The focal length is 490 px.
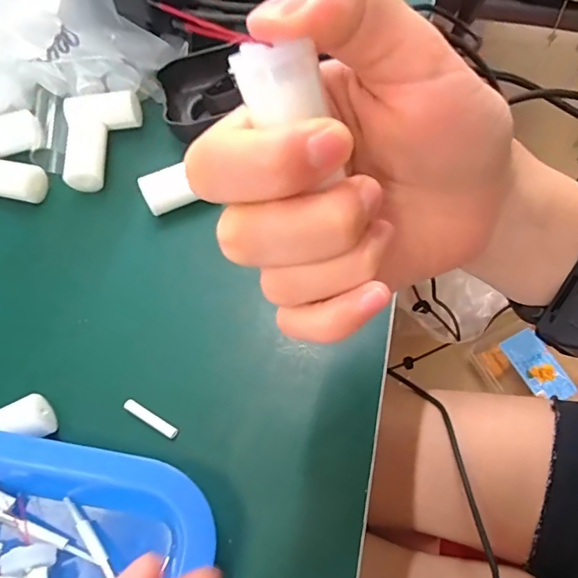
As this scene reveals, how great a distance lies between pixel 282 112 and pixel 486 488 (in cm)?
36.0

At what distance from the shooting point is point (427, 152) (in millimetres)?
148

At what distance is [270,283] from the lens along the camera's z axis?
14.0 centimetres

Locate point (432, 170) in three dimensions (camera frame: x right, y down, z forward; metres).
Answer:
(0.044, -0.034, 0.151)

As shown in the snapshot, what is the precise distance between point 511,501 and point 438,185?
1.054ft

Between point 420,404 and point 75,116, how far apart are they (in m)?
0.34

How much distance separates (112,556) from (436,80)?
222mm

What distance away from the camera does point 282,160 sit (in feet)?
0.40

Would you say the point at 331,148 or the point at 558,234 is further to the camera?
the point at 558,234

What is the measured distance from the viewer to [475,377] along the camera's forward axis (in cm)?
45.2

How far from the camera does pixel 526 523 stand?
1.163ft

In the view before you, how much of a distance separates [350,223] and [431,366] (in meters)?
0.37

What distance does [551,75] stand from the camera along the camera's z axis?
136.8 cm

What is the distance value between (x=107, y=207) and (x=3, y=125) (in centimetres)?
8.2

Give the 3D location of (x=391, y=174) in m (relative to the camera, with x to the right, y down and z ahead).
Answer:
(0.033, -0.034, 0.157)

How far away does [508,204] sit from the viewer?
176 mm

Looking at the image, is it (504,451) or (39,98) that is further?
(504,451)

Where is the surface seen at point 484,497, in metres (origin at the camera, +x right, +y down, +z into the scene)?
(0.164, 0.174, 0.371)

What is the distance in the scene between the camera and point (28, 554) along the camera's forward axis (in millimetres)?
204

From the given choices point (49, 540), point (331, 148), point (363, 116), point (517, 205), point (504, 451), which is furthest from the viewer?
point (504, 451)

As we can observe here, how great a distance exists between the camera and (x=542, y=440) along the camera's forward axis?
1.204 feet

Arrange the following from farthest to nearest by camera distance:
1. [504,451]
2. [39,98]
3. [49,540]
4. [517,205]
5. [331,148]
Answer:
1. [504,451]
2. [39,98]
3. [49,540]
4. [517,205]
5. [331,148]

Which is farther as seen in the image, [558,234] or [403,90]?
[558,234]
